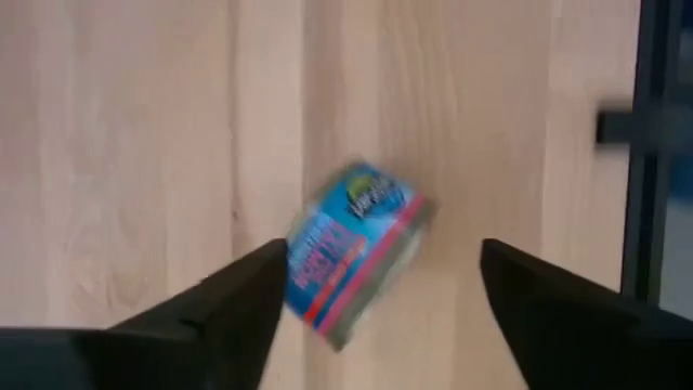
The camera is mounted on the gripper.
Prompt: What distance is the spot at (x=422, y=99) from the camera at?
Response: 210 mm.

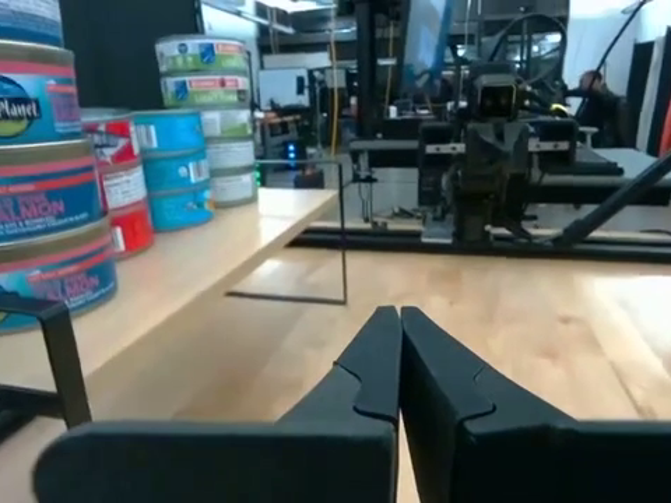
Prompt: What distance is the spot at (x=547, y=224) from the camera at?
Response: 835 mm.

